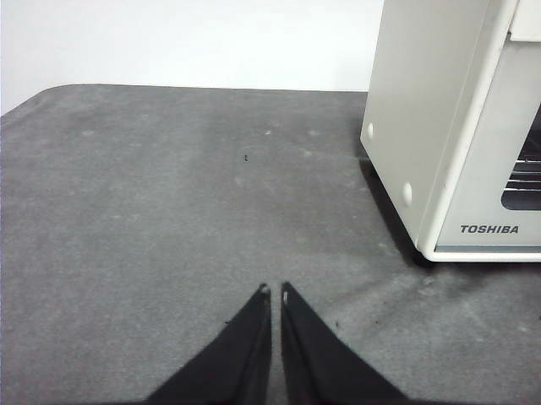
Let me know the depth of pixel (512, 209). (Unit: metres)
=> Looks like 0.259 metres.
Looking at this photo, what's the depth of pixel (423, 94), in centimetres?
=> It's about 27.6 centimetres away.
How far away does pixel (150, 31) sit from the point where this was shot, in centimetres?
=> I'd say 63.6 centimetres.
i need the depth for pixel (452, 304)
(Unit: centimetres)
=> About 27.9 centimetres.
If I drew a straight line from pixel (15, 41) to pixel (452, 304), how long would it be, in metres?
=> That's roughly 0.751 metres.
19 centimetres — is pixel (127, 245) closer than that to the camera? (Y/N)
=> N
